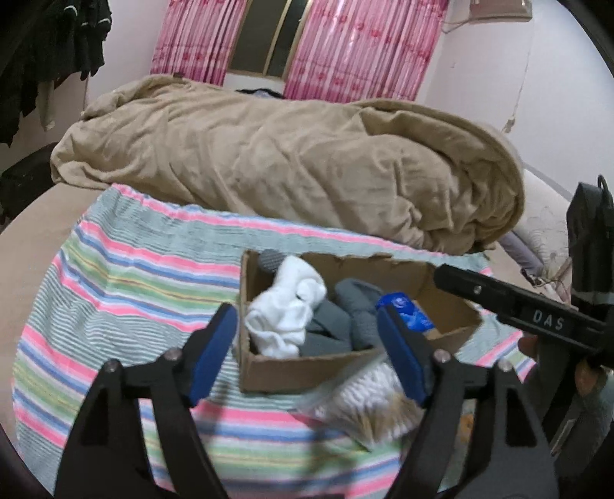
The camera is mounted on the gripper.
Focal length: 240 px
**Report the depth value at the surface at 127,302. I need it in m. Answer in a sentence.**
From where the picture was taken, the surface at 127,302 is about 0.204 m away.

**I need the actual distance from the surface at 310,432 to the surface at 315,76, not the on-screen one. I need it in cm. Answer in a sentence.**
The distance from the surface at 310,432 to the surface at 315,76 is 276.8 cm.

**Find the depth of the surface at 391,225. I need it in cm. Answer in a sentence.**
The range from the camera to the surface at 391,225 is 40.0 cm.

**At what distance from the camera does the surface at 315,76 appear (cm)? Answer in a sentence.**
The surface at 315,76 appears at a camera distance of 205.6 cm.

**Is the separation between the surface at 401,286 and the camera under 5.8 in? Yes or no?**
No.

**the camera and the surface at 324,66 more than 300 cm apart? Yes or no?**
No.

